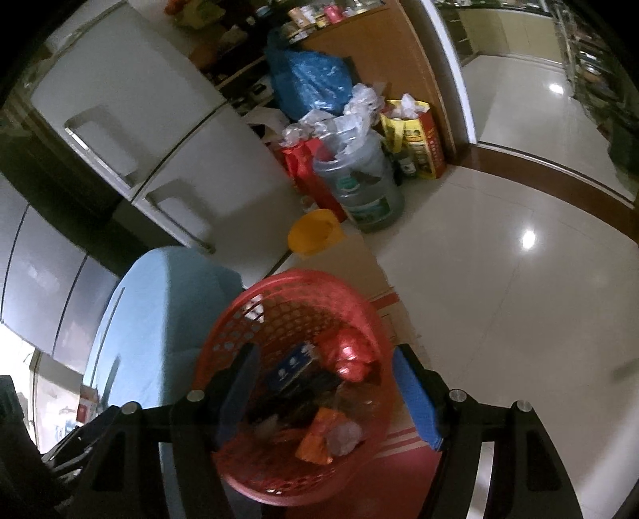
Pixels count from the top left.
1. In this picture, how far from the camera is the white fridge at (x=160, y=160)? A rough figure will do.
635 mm
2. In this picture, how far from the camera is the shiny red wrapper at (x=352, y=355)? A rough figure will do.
261 mm
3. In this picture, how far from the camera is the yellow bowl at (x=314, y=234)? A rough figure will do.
891 mm
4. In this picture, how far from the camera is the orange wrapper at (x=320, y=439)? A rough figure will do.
222 mm
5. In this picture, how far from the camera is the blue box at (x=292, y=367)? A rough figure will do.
308 mm
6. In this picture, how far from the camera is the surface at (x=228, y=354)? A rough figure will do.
294 mm
